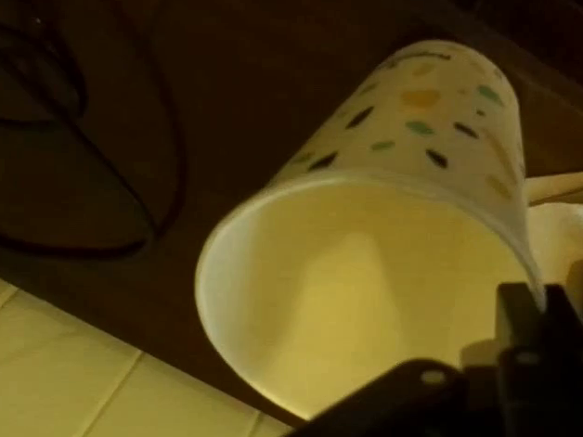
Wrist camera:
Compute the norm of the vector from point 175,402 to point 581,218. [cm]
27
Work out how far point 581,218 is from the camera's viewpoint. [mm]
248
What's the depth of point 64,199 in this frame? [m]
0.37
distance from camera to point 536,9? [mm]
331
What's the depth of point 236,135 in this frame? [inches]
12
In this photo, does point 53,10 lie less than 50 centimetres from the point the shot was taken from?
yes
